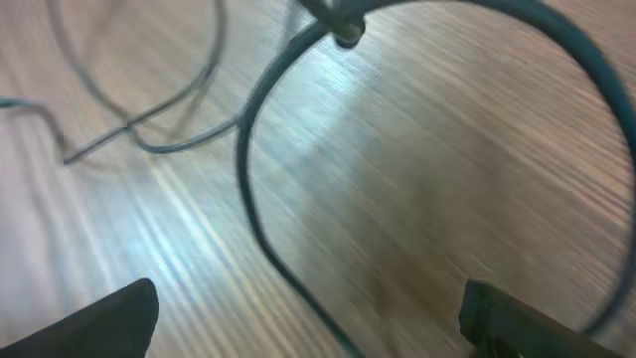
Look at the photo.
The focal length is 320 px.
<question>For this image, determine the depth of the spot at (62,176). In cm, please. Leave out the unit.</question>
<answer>24.3</answer>
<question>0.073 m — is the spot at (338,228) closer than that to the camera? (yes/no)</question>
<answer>no</answer>
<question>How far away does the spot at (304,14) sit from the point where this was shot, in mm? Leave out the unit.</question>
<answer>199</answer>
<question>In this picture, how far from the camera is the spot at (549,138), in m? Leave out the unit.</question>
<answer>0.142</answer>
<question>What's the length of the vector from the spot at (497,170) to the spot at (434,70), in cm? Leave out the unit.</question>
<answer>5.9</answer>
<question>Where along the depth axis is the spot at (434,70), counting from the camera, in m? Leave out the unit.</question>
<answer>0.165</answer>
